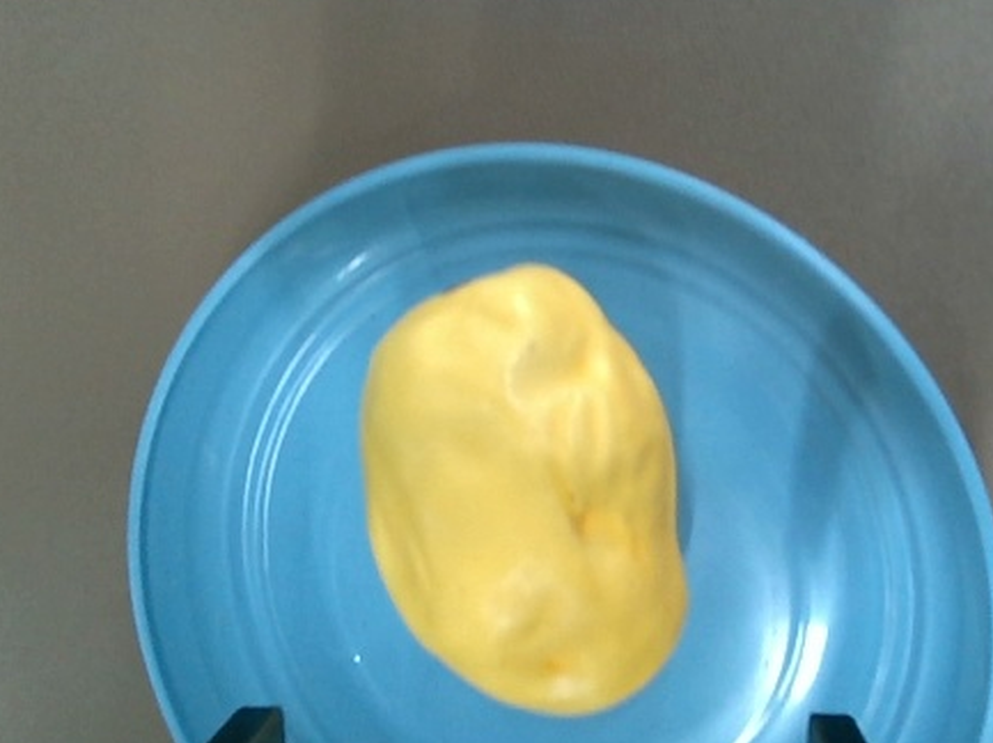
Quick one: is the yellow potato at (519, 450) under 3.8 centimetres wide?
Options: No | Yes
No
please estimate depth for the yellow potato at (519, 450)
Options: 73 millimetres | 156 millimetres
156 millimetres
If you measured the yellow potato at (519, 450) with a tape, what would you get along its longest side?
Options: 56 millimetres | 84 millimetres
84 millimetres
